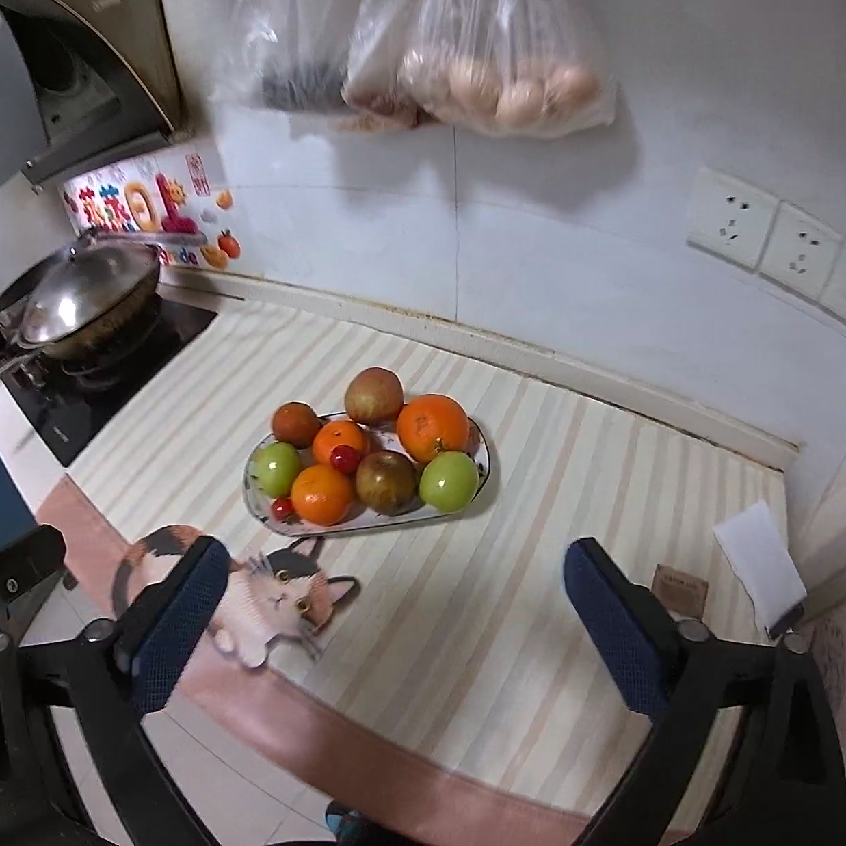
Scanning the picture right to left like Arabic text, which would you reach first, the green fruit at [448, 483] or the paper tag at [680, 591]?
the paper tag
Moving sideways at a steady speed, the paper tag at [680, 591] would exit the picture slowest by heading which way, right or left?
left
